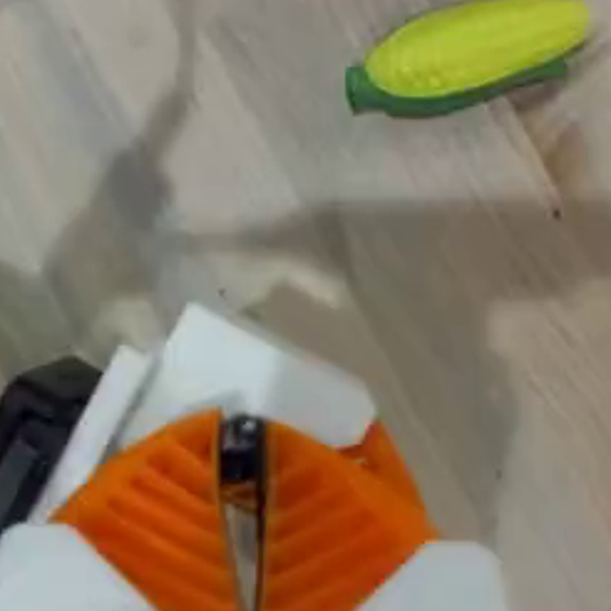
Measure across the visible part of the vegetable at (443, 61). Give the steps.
Real span: about 9.4 cm
Endpoints: (346, 93), (590, 14)
Span in the image = sqrt((590 - 346)^2 + (93 - 14)^2) = 256 px
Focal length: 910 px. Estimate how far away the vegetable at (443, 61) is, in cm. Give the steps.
Distance = focal length * real span / span in the image = 910 * 9.4 / 256 = 33.4 cm
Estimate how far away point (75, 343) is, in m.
0.409
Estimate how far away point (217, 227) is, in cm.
39.2
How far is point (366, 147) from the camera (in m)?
0.378
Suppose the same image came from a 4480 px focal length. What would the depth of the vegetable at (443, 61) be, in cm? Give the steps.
Distance = focal length * real span / span in the image = 4480 * 9.4 / 256 = 164.5 cm
